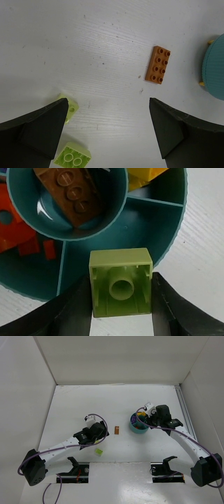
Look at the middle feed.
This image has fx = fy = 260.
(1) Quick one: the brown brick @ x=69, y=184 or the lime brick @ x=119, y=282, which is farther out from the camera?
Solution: The brown brick, it's more distant.
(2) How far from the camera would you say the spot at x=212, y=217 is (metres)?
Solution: It's 0.27 metres away.
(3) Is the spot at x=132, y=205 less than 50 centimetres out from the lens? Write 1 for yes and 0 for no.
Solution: 1
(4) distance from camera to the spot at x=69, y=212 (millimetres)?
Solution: Looks like 201 millimetres.
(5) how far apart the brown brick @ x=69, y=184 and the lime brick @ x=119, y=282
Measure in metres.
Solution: The distance is about 0.08 metres.
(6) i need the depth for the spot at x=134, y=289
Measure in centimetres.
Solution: 14 centimetres, roughly.
